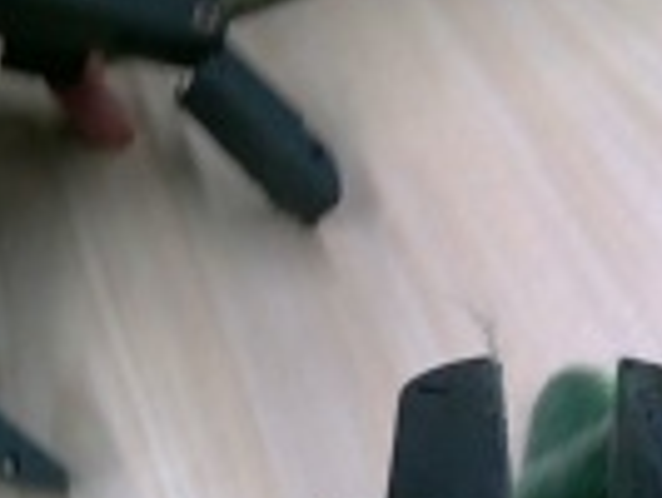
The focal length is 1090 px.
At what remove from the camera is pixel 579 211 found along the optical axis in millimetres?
241

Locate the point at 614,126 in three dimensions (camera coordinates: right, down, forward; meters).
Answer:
(0.067, -0.029, 0.255)

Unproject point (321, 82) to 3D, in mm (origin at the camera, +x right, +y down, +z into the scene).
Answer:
(-2, -43, 291)

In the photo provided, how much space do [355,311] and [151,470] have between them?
5.5cm

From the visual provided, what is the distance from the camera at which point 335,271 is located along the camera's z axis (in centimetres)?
24.7

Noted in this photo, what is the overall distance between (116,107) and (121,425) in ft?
0.297

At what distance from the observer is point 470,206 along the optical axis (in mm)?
250

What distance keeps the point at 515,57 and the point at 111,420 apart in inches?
5.29

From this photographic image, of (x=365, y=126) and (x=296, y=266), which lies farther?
(x=365, y=126)

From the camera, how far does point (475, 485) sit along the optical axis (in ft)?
0.257

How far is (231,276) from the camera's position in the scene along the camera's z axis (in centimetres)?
25.4

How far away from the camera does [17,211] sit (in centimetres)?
28.6

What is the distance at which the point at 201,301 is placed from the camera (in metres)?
0.251

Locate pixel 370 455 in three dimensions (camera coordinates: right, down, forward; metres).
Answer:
(0.008, 0.041, 0.212)

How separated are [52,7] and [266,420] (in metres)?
0.093

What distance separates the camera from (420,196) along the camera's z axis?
0.840 feet

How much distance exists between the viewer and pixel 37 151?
0.984ft

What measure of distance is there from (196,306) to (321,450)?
52 millimetres
